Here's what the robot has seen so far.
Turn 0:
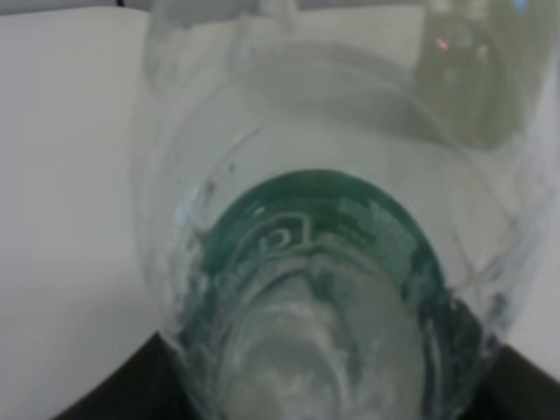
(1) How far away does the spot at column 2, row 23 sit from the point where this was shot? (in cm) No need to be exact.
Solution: 30
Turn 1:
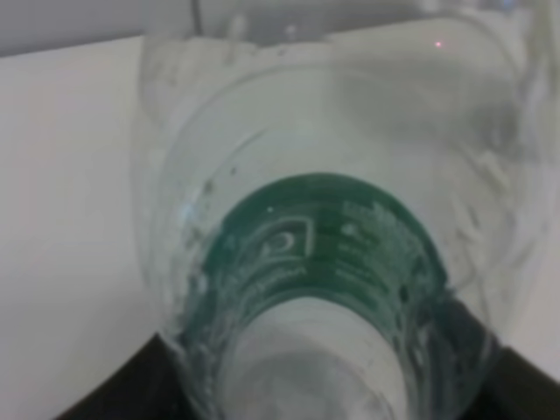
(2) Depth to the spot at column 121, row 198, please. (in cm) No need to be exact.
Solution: 25
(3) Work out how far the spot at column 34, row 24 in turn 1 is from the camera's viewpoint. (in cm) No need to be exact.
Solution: 32
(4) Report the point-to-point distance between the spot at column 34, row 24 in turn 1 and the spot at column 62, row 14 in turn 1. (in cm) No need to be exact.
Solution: 2
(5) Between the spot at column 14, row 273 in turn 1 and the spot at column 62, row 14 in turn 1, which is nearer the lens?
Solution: spot at column 14, row 273 in turn 1
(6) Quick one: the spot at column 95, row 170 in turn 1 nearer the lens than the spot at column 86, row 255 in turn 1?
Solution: No.
